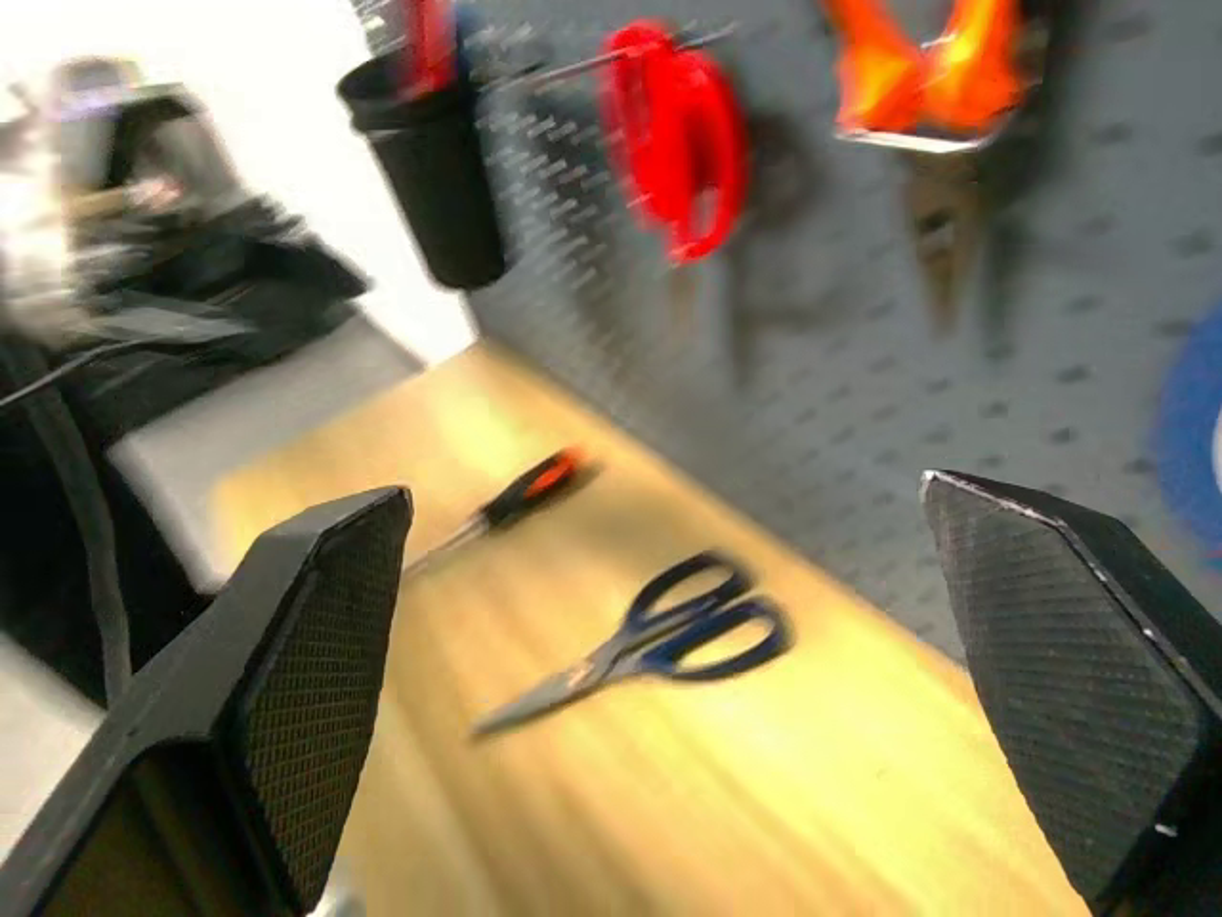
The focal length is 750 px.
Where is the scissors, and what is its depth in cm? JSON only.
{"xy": [655, 635], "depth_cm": 41.2}
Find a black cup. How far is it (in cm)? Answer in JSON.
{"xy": [422, 138], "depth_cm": 37.5}
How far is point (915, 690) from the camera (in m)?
0.349
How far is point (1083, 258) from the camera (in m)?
0.207
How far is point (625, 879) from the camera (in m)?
0.316
